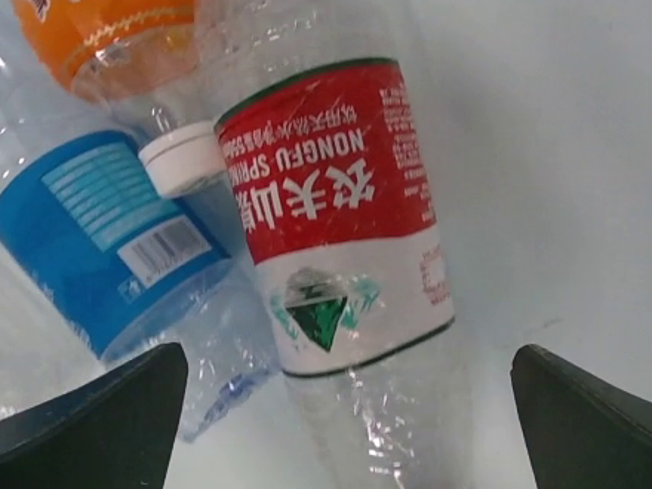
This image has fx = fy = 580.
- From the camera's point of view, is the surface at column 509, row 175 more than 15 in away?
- No.
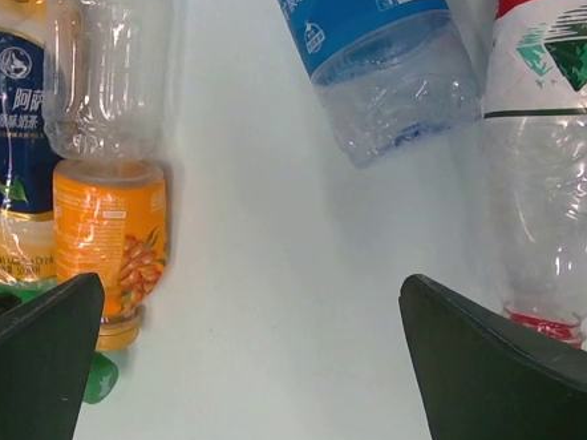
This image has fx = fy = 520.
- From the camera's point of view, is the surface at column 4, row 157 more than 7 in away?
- Yes.
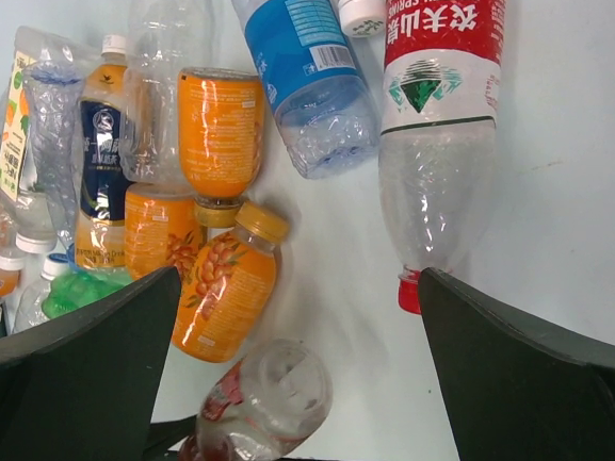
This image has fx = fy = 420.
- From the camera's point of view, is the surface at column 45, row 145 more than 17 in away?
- No.
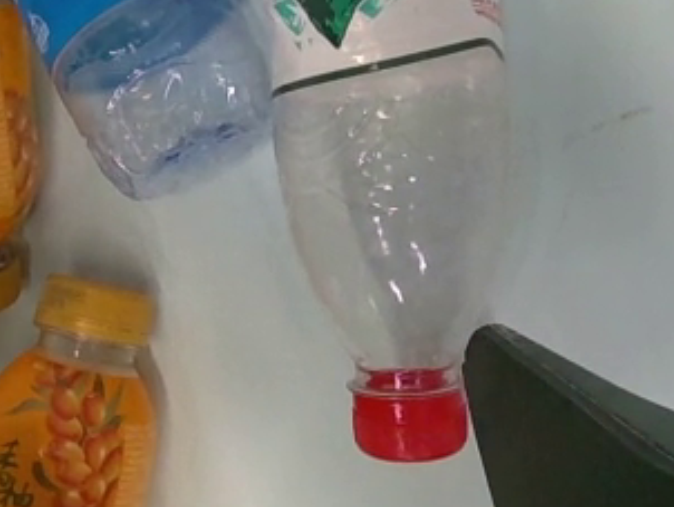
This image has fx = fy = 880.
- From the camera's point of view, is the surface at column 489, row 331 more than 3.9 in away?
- Yes.
